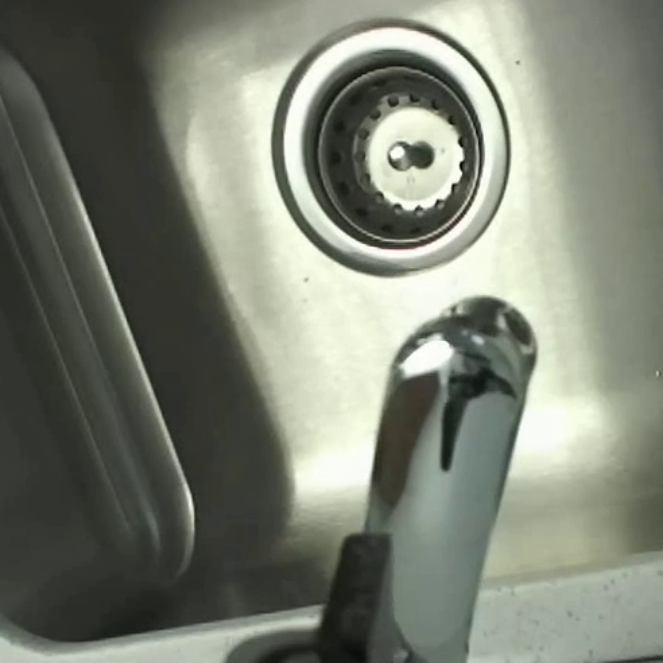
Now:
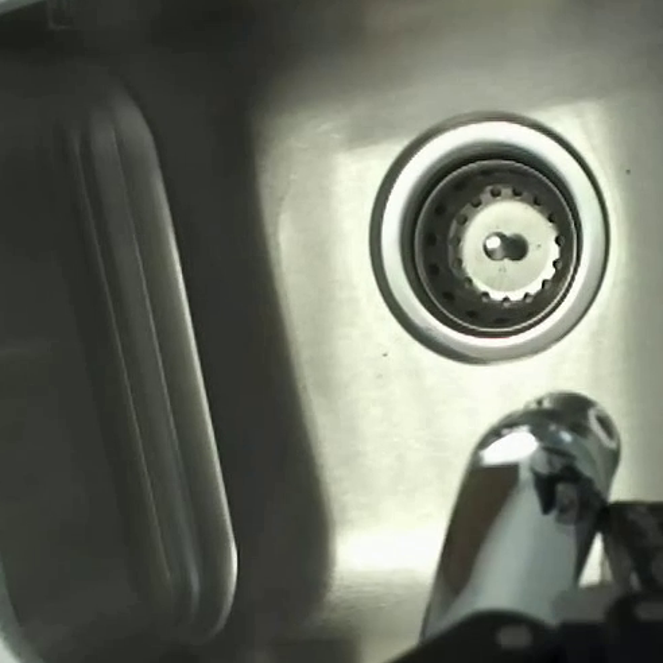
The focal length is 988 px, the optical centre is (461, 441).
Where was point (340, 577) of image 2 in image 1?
[299, 502]
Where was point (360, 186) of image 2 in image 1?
[258, 112]
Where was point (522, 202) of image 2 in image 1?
[420, 108]
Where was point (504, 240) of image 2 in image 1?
[408, 149]
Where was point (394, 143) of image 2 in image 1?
[284, 64]
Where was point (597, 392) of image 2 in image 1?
[517, 289]
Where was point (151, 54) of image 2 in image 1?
[20, 3]
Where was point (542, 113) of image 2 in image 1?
[425, 14]
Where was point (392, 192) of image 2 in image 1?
[289, 114]
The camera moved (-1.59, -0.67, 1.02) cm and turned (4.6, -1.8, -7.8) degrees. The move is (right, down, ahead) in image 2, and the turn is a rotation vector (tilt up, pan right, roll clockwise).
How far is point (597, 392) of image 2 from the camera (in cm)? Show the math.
In image 1: (517, 289)
Lens distortion: small
With the camera's turn undone = (517, 289) rotated by (-4.6, 1.8, 7.8) degrees = (562, 380)
Shift in x = 562 - 597 = -35 px
Pixels from centre = 562 - 461 = 101 px
Depth = (focal length · move right - pixels from centre · move ahead) / shift = (988 · (-1.59) - 101 · 1.02) / (-35) = (-1570.92 - 103.02) / (-35) = -1673.94 / (-35) = 47.8 cm
